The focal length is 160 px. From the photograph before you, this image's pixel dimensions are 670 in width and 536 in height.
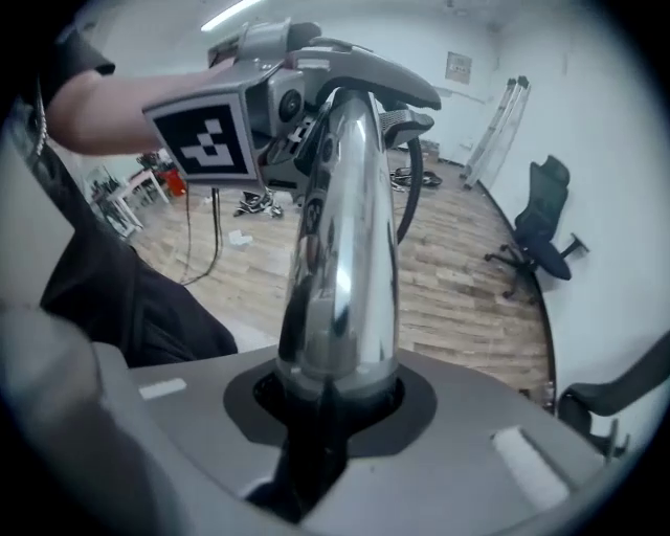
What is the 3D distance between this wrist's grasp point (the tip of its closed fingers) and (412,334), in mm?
941

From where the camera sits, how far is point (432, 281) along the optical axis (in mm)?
1043

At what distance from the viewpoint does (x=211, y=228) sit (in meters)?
1.447

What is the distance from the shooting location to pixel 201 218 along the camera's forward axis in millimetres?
1585

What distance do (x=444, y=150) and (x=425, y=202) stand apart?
2.214m

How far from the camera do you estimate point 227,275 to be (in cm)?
108.5

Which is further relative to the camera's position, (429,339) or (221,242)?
(221,242)

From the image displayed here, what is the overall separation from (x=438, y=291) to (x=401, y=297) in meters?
0.294

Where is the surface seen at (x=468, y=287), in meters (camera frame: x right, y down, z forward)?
(1.023, 0.200, 0.996)

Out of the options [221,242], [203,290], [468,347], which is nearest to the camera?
[468,347]

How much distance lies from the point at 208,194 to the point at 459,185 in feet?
13.195

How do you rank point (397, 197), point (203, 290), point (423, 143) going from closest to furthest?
point (203, 290), point (397, 197), point (423, 143)

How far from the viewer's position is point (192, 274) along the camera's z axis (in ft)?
3.543

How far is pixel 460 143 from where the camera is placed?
2.255 metres

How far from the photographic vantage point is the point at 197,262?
3.821ft

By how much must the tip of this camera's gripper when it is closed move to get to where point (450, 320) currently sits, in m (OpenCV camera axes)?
(0.758, 0.336, 0.754)

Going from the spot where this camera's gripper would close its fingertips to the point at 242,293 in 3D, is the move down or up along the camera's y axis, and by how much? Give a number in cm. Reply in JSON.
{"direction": "down", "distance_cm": 17.2}

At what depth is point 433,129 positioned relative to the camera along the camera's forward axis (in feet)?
7.431

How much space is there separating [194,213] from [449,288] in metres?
2.999

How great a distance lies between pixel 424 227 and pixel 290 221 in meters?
1.299

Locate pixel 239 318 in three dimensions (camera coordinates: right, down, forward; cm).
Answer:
(-62.5, 37.0, 88.9)

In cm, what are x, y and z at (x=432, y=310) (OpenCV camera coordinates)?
(63.6, 32.1, 91.3)

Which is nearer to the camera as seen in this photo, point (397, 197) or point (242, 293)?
point (242, 293)

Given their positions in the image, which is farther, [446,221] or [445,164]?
[445,164]

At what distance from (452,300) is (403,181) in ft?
5.288

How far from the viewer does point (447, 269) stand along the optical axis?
1.100 metres

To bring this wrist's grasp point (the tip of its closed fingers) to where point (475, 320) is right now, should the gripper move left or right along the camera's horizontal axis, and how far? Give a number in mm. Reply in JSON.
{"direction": "right", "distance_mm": 977}
